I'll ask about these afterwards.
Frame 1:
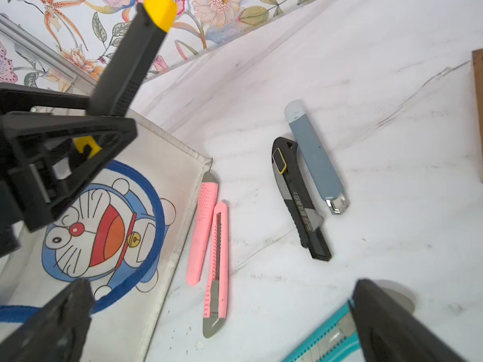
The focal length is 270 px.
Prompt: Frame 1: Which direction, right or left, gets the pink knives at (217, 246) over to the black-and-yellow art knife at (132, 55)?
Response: Left

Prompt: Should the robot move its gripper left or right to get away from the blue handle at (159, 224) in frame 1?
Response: Right

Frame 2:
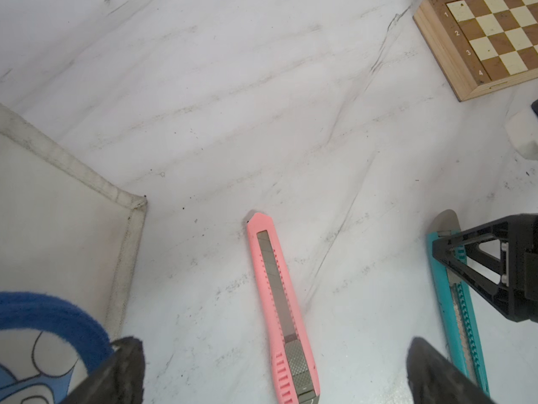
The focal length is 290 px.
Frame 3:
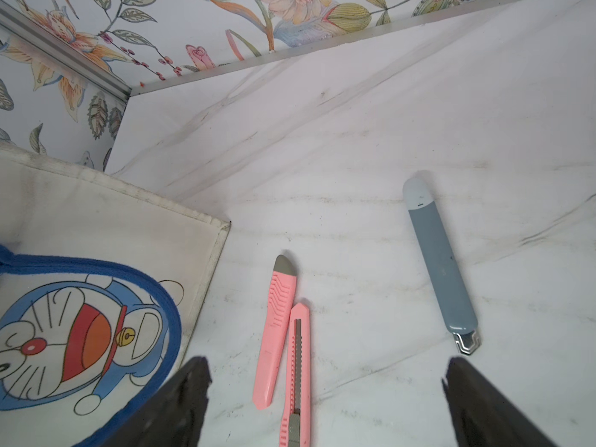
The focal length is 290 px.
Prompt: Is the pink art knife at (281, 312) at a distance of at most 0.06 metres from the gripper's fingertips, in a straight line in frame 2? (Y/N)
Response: N

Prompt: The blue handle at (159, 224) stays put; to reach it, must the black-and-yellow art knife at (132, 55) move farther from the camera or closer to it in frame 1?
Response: Farther

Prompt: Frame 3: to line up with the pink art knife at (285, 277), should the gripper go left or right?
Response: Left

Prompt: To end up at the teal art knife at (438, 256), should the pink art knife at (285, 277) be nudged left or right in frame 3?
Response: Right

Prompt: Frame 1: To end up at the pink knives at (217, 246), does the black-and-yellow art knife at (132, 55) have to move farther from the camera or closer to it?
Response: Farther

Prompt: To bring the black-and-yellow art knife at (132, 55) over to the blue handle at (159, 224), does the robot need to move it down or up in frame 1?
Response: Down

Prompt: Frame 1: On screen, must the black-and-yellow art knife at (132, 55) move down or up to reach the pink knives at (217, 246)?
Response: Down

